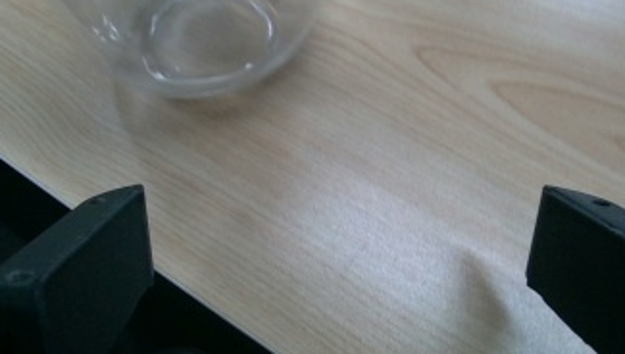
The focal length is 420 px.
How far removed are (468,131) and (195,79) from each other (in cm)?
9.1

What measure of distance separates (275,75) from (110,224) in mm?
85

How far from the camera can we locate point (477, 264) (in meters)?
0.114

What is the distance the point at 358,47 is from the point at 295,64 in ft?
0.077

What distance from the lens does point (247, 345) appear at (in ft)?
0.356

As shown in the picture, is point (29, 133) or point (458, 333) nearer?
point (458, 333)

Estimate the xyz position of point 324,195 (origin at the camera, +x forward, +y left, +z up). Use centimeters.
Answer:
(12.3, -0.3, -0.5)

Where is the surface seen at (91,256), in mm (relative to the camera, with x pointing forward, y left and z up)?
(67, 36, -13)

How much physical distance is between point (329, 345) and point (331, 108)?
0.072 meters

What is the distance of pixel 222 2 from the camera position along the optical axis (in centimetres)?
15.7

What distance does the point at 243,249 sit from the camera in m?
0.116

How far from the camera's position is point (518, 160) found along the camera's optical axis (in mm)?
128

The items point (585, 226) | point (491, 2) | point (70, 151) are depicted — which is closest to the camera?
point (585, 226)

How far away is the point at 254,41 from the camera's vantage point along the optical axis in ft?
0.486

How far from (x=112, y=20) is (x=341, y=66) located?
0.286 ft

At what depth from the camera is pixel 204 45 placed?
0.487 ft

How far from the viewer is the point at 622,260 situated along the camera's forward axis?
70 millimetres

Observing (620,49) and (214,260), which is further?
(620,49)

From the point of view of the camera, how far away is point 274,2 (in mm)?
157

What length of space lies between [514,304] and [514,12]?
106 mm

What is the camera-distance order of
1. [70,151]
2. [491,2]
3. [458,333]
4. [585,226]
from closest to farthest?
[585,226], [458,333], [70,151], [491,2]

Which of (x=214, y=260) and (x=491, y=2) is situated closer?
(x=214, y=260)

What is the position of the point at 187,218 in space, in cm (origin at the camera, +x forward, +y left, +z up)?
(12.0, 3.6, -1.2)
